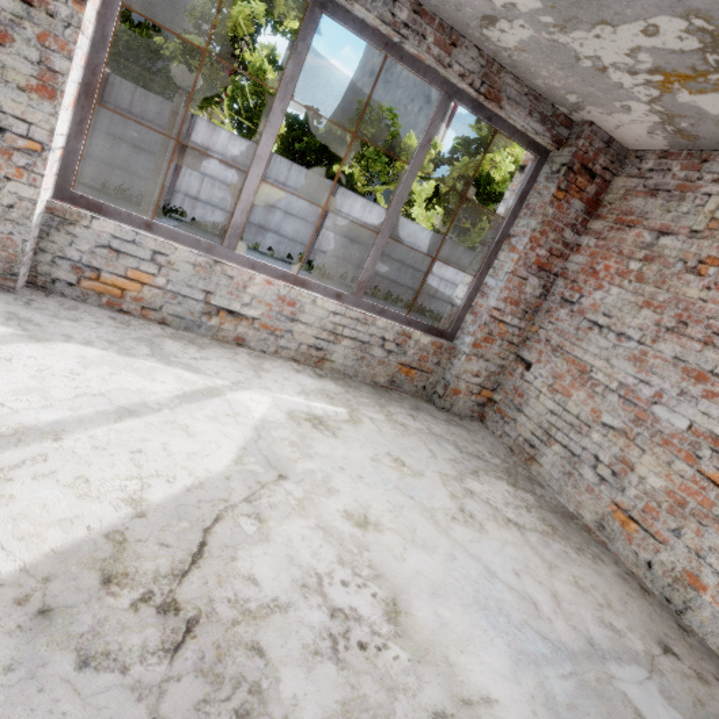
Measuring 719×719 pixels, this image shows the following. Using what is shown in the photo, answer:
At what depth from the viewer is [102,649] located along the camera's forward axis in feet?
4.51

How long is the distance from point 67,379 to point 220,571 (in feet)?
4.91

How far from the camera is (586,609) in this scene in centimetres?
264

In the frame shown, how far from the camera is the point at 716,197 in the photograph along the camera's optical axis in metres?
3.42

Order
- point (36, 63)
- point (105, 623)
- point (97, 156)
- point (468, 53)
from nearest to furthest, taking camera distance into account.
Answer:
1. point (105, 623)
2. point (36, 63)
3. point (468, 53)
4. point (97, 156)

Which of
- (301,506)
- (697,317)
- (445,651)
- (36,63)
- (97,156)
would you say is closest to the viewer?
(445,651)

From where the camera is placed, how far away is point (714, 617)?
2.87 meters

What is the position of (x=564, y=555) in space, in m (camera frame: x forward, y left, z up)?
(3.12, -1.43, -1.36)

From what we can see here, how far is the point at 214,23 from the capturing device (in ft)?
52.6

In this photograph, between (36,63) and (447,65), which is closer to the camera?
(36,63)

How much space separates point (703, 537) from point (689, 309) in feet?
5.47

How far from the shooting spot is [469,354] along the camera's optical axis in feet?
15.3

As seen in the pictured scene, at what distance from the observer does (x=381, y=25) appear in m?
3.27

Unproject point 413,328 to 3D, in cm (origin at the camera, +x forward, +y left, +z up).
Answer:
(468, -59, 35)

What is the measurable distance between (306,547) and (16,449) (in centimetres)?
135

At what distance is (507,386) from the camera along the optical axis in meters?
4.84

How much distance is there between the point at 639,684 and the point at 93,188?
18.0 m

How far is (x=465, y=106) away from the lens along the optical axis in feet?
12.7

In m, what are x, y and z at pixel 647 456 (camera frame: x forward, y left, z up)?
(3.43, -2.24, -0.74)

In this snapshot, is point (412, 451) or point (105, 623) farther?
point (412, 451)

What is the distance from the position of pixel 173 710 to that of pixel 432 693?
95cm

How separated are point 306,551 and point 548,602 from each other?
1.47 meters
